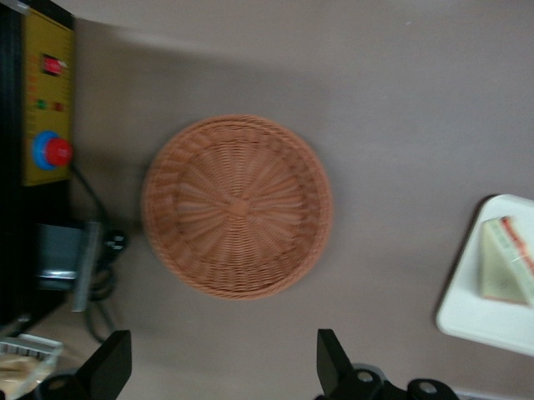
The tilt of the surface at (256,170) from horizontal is 1 deg.
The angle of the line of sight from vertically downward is 11 deg.
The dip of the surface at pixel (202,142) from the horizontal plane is 52 deg.
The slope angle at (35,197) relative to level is 87 deg.
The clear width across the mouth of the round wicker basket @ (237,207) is 27.3 cm.
